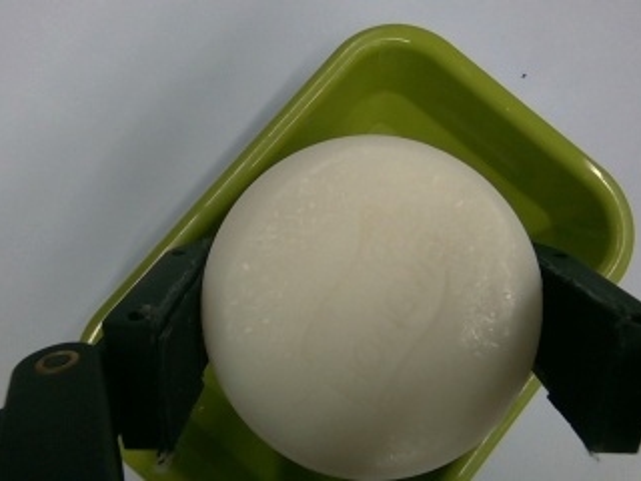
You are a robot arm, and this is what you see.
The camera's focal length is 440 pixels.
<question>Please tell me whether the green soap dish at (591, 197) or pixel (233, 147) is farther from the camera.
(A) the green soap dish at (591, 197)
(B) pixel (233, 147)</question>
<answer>B</answer>
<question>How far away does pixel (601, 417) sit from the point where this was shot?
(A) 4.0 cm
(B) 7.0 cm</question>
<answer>B</answer>
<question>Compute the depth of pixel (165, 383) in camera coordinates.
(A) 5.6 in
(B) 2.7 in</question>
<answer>B</answer>
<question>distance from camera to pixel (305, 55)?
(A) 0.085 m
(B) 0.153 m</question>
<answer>B</answer>
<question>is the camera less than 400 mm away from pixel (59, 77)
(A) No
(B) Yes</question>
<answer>B</answer>
